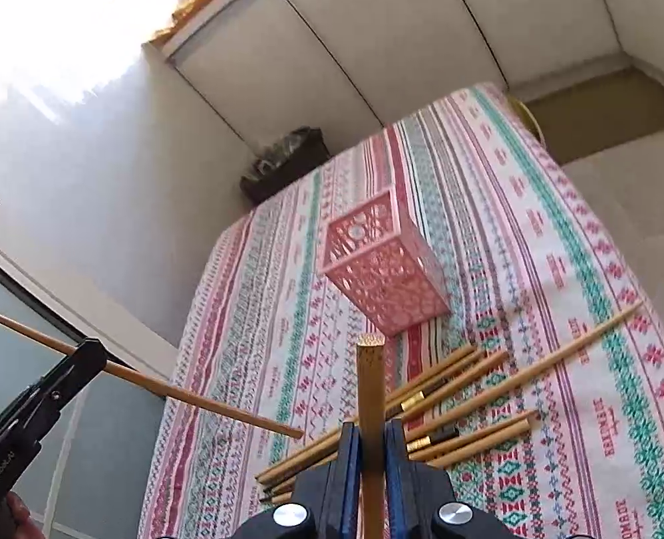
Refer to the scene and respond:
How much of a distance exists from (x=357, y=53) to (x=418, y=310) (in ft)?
3.157

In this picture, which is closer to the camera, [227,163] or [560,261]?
[560,261]

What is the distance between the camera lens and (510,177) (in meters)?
0.431

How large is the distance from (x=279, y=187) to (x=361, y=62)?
0.437 meters

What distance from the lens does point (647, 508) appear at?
150 mm

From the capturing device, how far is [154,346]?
599 millimetres

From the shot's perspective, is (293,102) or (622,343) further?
(293,102)

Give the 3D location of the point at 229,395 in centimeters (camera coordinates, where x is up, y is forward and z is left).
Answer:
(-15.0, 47.8, 12.9)

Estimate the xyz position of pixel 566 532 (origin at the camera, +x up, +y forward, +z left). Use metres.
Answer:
(-0.149, 0.173, -0.135)

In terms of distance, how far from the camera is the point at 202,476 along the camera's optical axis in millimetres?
405

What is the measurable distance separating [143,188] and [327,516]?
0.923 m

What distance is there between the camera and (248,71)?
1120mm

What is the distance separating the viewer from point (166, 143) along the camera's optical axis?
97.5 cm

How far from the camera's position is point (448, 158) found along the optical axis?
0.532 m

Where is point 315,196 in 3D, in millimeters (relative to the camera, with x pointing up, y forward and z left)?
(124, 685, 28)

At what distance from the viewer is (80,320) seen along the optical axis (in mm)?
501

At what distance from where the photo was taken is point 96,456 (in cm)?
43.8

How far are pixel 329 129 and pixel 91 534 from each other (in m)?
1.190

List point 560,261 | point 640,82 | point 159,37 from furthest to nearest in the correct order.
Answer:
point 159,37, point 640,82, point 560,261

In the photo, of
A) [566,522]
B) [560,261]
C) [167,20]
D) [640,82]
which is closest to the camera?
[566,522]

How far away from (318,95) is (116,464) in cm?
108.0

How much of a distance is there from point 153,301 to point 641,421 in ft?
2.595

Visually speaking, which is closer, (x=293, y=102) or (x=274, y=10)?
(x=274, y=10)
